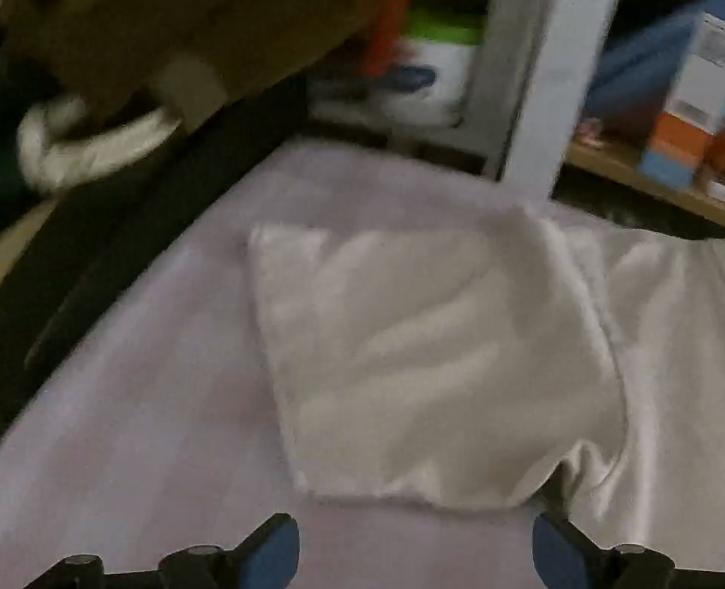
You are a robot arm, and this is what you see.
Which is closer: point (78,325), point (681,29)? point (78,325)
Which is farther away in this picture, point (62,336) or point (37,219)? point (37,219)
Checking: how far is point (411,294) from my camera right now? 11.8 in
How far into the scene is point (492,358), counting from the camera? 10.6 in
how far point (574,542) from point (62,336) 9.4 in
